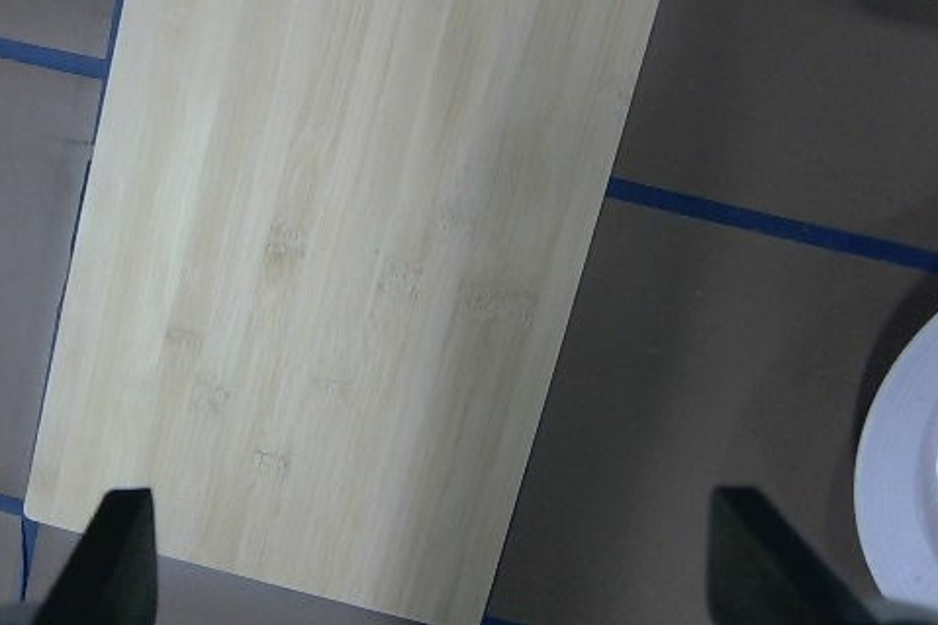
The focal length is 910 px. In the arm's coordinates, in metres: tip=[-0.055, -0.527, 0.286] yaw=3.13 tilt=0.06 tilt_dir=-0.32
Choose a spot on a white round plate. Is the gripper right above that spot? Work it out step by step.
White round plate: pixel (917, 449)
Spot straight below the gripper: (417, 251)
Gap right in the image ≈ 0.229 m
Gap up in the image ≈ -0.094 m
Image right, in the arm's axes = (cos(yaw), sin(yaw)) = (cos(3.13), sin(3.13)) = (-1.000, 0.012)
Image up, in the arm's axes = (-sin(yaw), cos(yaw)) = (-0.012, -1.000)
Move = gap right × image right + gap up × image up = 0.229 × (-1.000, 0.012) + (-0.094) × (-0.012, -1.000) = (-0.228, 0.097) m
New position = tip + move = (-0.055, -0.527) + (-0.228, 0.097) = (-0.283, -0.430) m
Length of the move = √((-0.228)² + 0.097²) = 0.248 m
Lined up (within 0.02 m)? 0.248 ≥ 0.02, so no
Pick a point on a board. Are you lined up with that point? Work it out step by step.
Board: pixel (363, 124)
Spot straight below the gripper: (417, 251)
Gap right in the image ≈ -0.025 m
Gap up in the image ≈ 0.062 m
Image right, in the arm's axes = (cos(yaw), sin(yaw)) = (cos(3.13), sin(3.13)) = (-1.000, 0.012)
Image up, in the arm's axes = (-sin(yaw), cos(yaw)) = (-0.012, -1.000)
Move = gap right × image right + gap up × image up = -0.025 × (-1.000, 0.012) + 0.062 × (-0.012, -1.000) = (0.024, -0.062) m
New position = tip + move = (-0.055, -0.527) + (0.024, -0.062) = (-0.031, -0.589) m
Length of the move = √(0.024² + (-0.062)²) = 0.066 m
Lined up (within 0.02 m)? 0.066 ≥ 0.02, so no
